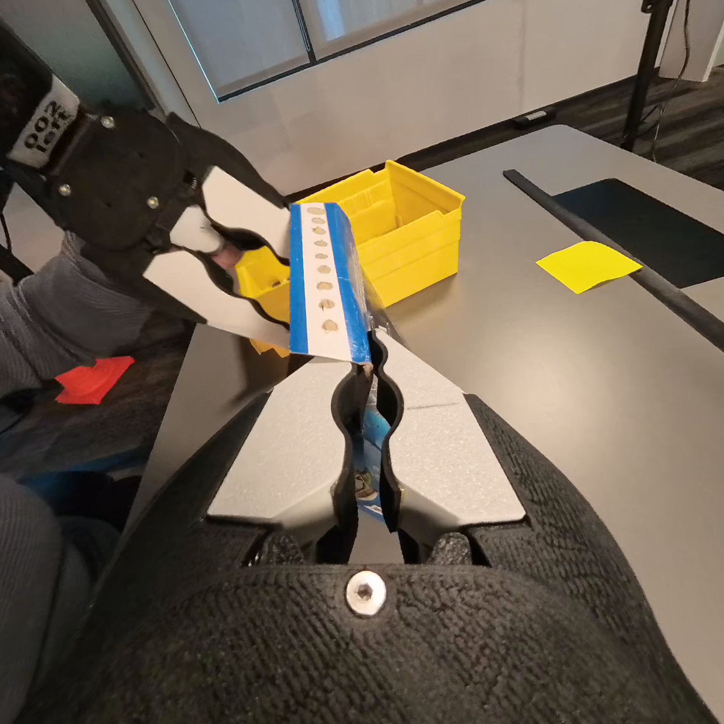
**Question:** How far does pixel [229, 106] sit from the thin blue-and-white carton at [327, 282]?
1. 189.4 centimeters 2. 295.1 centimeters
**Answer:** 2

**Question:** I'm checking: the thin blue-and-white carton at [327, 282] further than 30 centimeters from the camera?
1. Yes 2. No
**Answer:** 2

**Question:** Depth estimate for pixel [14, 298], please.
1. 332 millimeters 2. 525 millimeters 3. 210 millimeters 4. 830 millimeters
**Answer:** 1

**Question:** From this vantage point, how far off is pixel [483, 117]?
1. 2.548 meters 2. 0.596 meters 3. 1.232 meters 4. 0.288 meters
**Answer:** 1

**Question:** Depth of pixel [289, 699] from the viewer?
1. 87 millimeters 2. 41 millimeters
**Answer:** 2

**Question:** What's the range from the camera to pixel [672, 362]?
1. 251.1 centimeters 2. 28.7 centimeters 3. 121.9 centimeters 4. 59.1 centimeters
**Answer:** 2

